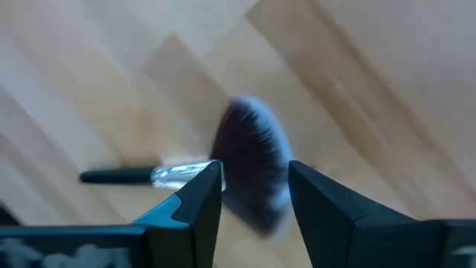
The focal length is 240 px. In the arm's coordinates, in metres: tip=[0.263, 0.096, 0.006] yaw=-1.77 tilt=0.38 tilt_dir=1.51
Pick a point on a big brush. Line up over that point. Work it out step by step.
Big brush: pixel (253, 171)
Where the gripper would land: (266, 161)
Error right in the image ~ -0.007 m
Error up in the image ~ -0.006 m
Image right, in the arm's axes = (cos(yaw), sin(yaw)) = (cos(-1.77), sin(-1.77)) = (-0.198, -0.980)
Image up, in the arm's axes = (-sin(yaw), cos(yaw)) = (0.980, -0.198)
Move = error right * image right + error up * image up = -0.007 * (-0.198, -0.980) + (-0.006) * (0.980, -0.198) = (-0.004, 0.008) m
Target = tip + move = (0.263, 0.096) + (-0.004, 0.008) = (0.259, 0.104) m
Length of the move = sqrt((-0.004)**2 + 0.008**2) = 0.009 m
Already lined up (within 0.02 m)? 0.009 < 0.02, so yes
